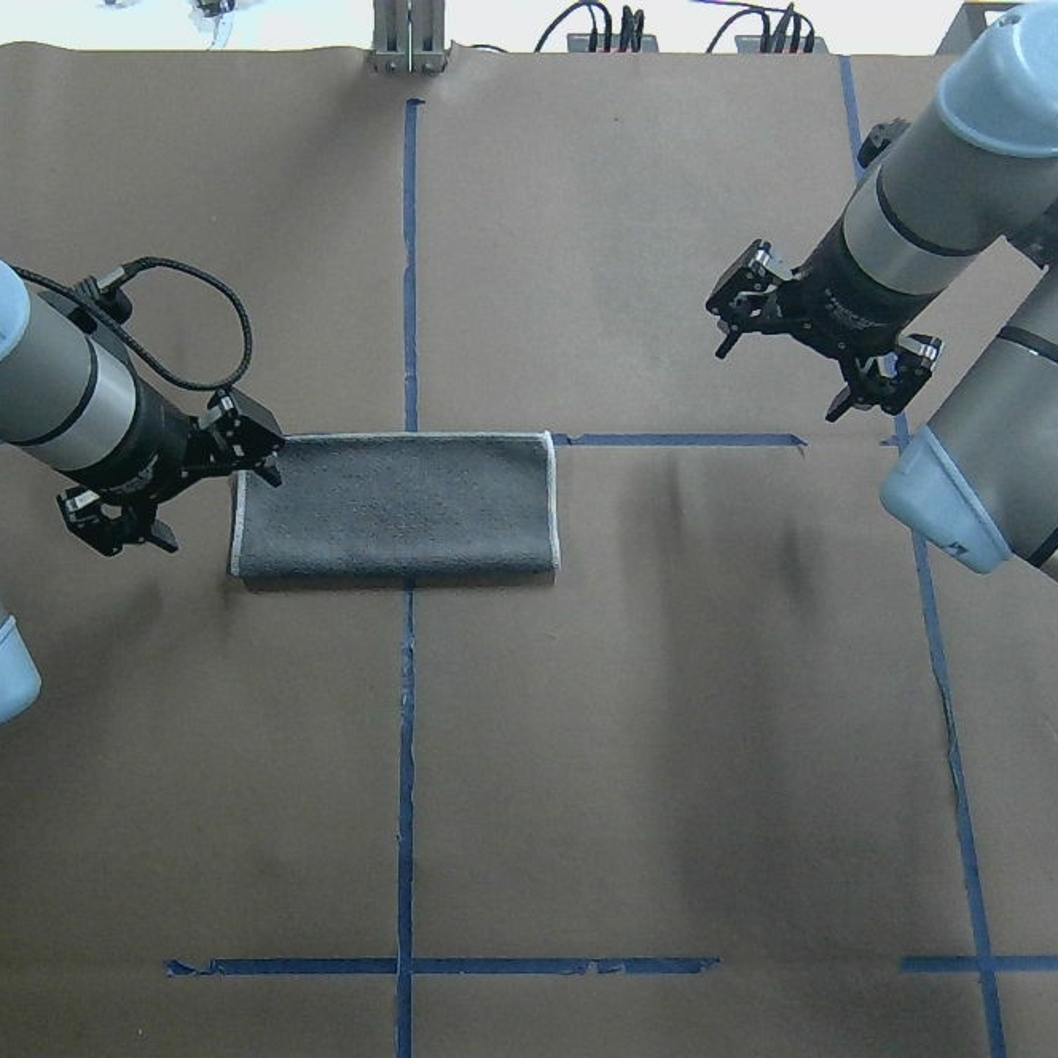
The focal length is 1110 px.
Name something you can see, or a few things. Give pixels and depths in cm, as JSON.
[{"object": "aluminium frame post", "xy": [408, 35], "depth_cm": 99.0}]
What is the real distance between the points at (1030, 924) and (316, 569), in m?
0.561
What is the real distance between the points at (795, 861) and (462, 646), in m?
0.281
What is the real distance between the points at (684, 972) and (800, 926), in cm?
8.7
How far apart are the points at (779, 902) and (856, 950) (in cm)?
5.9
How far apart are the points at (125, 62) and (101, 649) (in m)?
0.568
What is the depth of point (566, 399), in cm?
91.0
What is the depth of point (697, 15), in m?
1.201
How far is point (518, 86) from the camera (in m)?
1.027
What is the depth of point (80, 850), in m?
0.786
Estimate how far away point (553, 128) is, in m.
1.013
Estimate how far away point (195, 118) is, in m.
1.018
